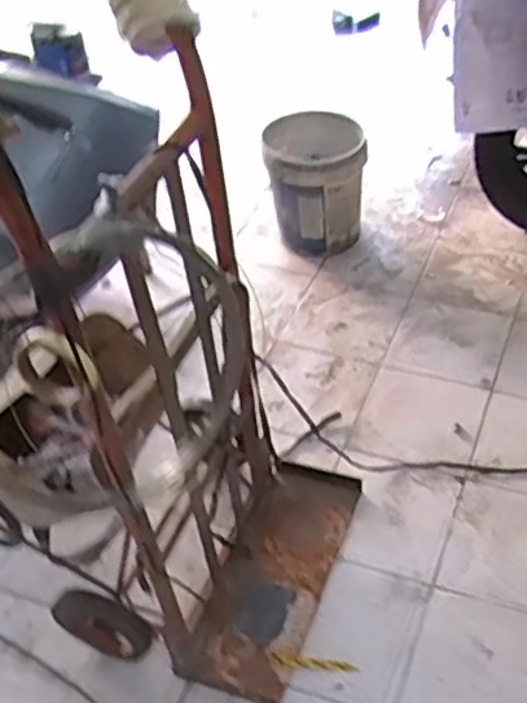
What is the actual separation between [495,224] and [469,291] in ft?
1.20

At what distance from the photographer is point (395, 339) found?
2.27 metres

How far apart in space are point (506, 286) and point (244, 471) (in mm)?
1037

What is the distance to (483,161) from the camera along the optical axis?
96.26 inches

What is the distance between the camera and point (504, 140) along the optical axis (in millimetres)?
2336

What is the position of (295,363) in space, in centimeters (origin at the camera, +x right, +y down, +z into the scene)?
(9.4, 3.6, 217.4)

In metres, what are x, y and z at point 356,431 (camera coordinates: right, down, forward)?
(0.246, 0.211, 1.997)

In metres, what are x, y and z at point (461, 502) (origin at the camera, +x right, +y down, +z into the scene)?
(0.472, 0.360, 1.774)

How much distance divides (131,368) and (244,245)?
1235mm

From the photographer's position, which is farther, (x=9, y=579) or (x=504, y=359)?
(x=504, y=359)

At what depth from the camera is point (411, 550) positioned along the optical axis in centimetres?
168.1

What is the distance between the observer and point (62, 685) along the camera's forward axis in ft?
4.92

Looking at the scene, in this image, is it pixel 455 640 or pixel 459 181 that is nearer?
pixel 455 640

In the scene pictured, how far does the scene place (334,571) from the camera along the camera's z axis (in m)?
1.65

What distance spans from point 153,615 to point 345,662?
397 mm

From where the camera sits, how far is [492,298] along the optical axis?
2.31 meters

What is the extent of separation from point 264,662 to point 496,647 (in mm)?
474

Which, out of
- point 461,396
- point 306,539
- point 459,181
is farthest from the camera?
point 459,181

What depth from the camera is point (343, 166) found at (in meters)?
2.38

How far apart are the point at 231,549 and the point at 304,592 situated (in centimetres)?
18.7

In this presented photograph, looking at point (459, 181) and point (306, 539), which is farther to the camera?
point (459, 181)

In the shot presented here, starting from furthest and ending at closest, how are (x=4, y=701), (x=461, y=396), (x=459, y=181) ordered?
(x=459, y=181)
(x=461, y=396)
(x=4, y=701)

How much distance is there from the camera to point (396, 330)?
89.55 inches
